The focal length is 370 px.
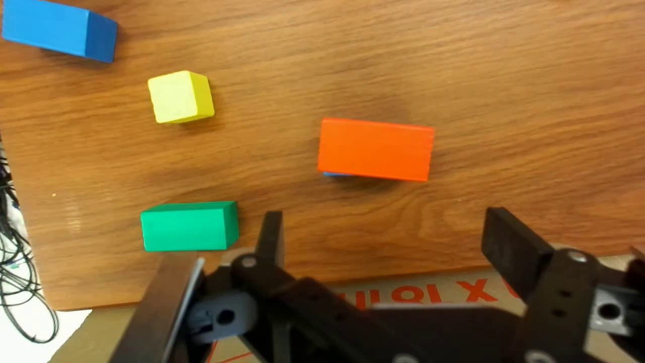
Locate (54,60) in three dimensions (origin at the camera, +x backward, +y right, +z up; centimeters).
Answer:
(-27.0, -19.6, 8.9)

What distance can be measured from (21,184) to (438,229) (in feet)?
1.049

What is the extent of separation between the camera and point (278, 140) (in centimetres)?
26.1

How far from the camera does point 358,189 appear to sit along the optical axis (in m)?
0.260

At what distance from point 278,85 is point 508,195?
17.2 centimetres

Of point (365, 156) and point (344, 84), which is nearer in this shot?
point (365, 156)

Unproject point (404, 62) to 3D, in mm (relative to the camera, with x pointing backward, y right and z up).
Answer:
(-242, 53, 79)

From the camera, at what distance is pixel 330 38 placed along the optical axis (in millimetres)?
245

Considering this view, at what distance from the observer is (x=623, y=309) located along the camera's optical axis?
0.346 ft

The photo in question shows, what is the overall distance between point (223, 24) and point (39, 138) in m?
0.169

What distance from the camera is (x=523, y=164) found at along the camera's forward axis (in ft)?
0.800

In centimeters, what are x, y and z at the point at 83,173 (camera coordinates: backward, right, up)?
(-28.2, -18.2, 0.7)

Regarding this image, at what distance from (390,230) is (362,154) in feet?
0.255

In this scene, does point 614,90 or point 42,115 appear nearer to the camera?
point 614,90

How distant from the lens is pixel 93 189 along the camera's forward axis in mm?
284

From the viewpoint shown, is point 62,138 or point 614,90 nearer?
point 614,90

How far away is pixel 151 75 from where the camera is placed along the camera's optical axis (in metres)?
0.263

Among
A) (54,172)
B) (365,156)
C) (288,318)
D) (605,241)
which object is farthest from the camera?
(54,172)

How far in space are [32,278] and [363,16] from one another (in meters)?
0.344

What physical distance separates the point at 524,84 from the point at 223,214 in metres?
0.212

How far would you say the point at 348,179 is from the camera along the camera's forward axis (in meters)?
0.259

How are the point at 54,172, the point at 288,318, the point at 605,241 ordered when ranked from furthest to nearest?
the point at 54,172
the point at 605,241
the point at 288,318

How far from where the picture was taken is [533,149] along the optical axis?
0.242 meters
